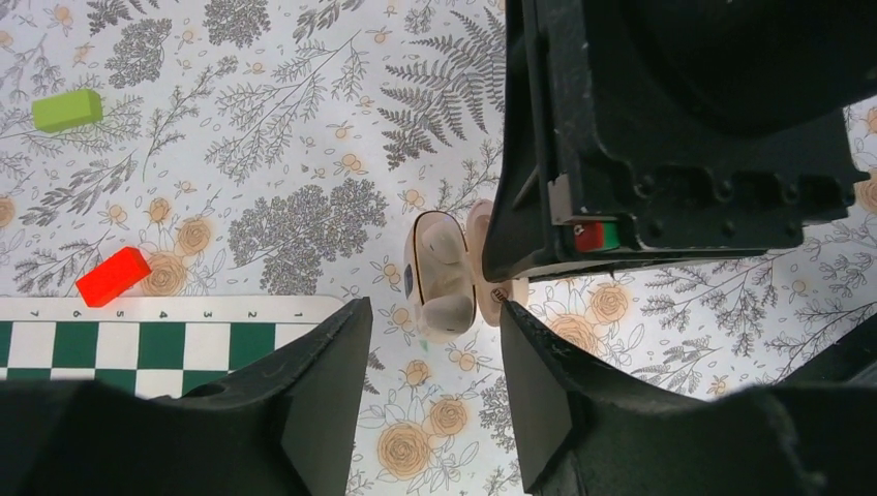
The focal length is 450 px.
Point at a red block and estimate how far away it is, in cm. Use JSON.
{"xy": [123, 269], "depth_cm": 34.8}
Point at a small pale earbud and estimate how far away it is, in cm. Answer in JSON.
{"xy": [443, 242], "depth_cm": 17.7}
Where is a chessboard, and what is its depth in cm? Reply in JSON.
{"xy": [153, 345], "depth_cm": 35.0}
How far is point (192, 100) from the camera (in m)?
0.38
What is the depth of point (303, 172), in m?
0.36
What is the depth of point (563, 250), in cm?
9.8
